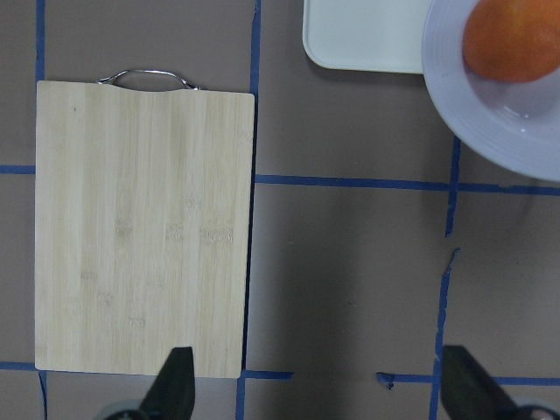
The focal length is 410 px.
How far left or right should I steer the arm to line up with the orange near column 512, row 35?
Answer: Estimate: 0.164 m right.
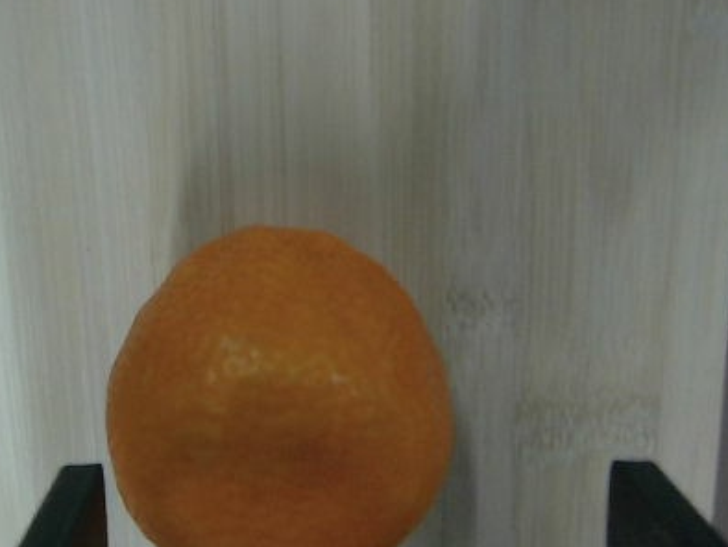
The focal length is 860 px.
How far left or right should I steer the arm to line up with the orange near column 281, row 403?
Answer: Estimate: 0.013 m left.
